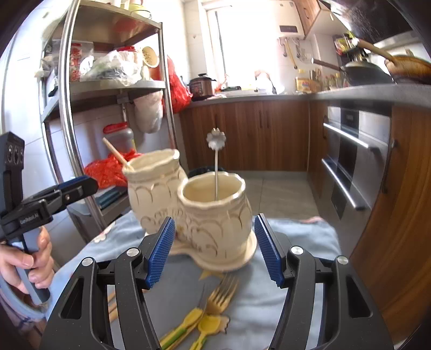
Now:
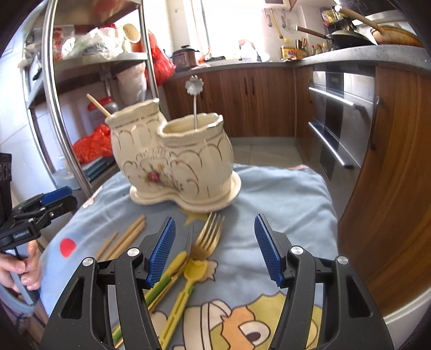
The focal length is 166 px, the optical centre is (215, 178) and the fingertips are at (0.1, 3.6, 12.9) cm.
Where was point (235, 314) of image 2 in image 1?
out of view
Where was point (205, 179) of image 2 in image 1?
[224, 245]
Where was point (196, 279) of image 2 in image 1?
[209, 332]
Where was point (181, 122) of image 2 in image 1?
[201, 179]
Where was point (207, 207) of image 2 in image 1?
[223, 267]
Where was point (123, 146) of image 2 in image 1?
[141, 202]
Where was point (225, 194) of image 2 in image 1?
[241, 254]
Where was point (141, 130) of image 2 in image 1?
[161, 189]
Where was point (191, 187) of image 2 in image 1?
[210, 251]
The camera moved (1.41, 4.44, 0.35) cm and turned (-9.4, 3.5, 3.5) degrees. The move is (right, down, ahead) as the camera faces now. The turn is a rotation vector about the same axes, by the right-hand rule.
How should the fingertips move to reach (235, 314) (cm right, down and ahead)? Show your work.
In image 1: out of view, so can't triangulate
Estimated depth ≈ 11.1 cm
Right of the camera ≈ 1.7 cm
Down from the camera ≈ 12.3 cm
Offset = (right, down, depth) - fingertips = (1.7, 12.3, 11.1) - (0.1, 3.6, 12.9) = (1.6, 8.7, -1.8) cm
Is that point where the fingertips would close? no
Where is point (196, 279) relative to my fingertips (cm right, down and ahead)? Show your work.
In image 1: (209, 332)
Lens distortion: too large to triangulate
Estimated depth ≈ 14.4 cm
Right of the camera ≈ -1.9 cm
Down from the camera ≈ 10.1 cm
Offset = (right, down, depth) - fingertips = (-1.9, 10.1, 14.4) - (0.1, 3.6, 12.9) = (-2.0, 6.5, 1.5) cm
Is that point where the fingertips would close? no
